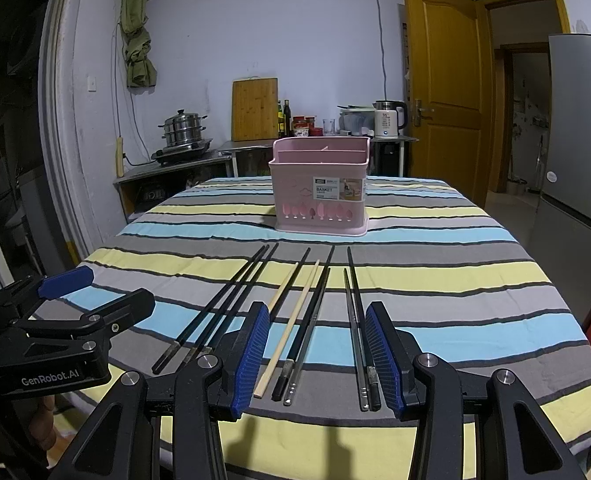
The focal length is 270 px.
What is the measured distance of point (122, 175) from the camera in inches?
52.19

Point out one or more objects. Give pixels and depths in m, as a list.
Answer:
- pink utensil basket (321, 192): 0.385 m
- kettle (387, 118): 1.397 m

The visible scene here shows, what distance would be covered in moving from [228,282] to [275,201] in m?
0.159

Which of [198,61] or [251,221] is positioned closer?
[251,221]

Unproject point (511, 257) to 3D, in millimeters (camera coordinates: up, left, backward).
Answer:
(-24, -295, -282)

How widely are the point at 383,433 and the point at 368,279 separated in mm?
183

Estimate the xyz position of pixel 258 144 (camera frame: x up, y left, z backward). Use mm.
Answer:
(553, 222, -1487)

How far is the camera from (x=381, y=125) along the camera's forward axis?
1436 mm

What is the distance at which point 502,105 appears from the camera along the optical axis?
2.202m

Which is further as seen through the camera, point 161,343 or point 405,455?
point 161,343

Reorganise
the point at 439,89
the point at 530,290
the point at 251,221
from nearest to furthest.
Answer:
the point at 530,290 < the point at 251,221 < the point at 439,89

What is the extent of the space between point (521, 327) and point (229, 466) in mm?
281

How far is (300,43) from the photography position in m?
1.523

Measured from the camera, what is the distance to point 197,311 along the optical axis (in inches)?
10.61

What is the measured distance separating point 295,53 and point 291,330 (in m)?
1.904

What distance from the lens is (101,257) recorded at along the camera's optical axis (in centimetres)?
39.6

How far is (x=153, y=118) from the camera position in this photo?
5.257 ft

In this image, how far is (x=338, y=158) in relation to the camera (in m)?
0.396
